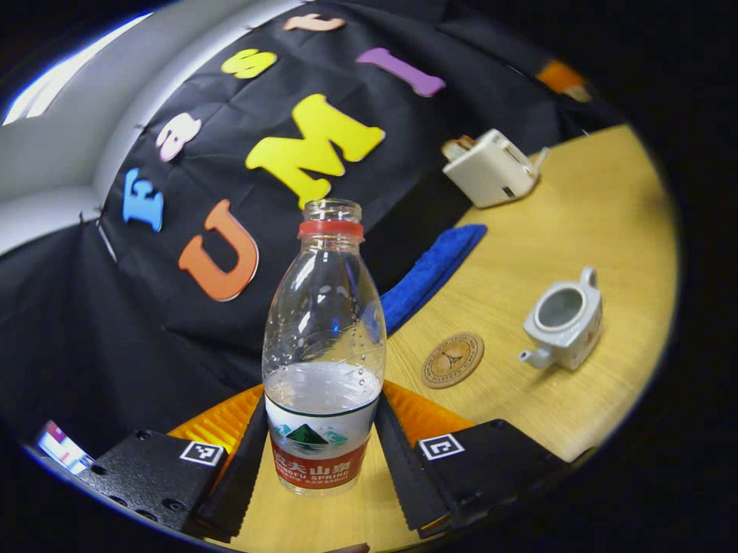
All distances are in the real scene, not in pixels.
The straight-line distance between point x=322, y=120 and point x=261, y=218 is 38.4 cm.
From the lens, point x=322, y=120 is about 56.1 cm away.
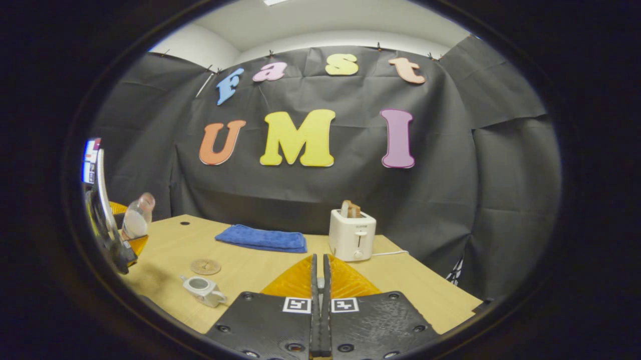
The straight-line distance between point x=417, y=150 and point x=382, y=157 is 15.3 cm.
From the lens, point x=332, y=196 is about 65.9 cm away.
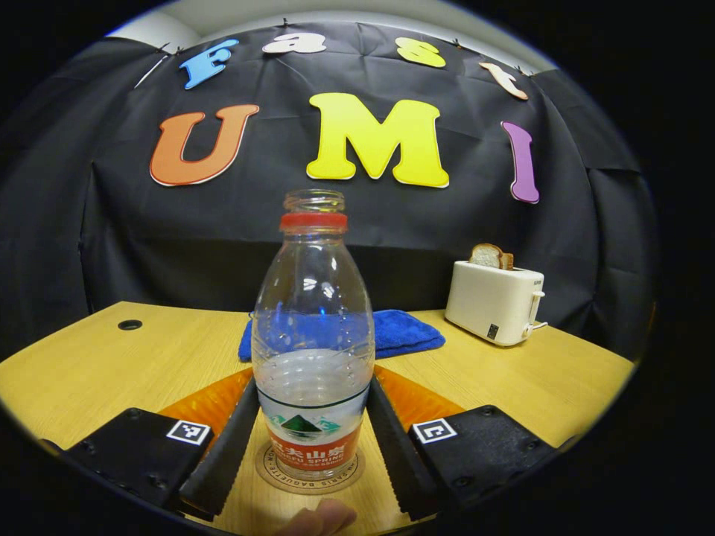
The straight-line distance between point x=208, y=219 and point x=401, y=334 is 46.7 cm.
From the lens, point x=454, y=409 is about 8.4 cm away.
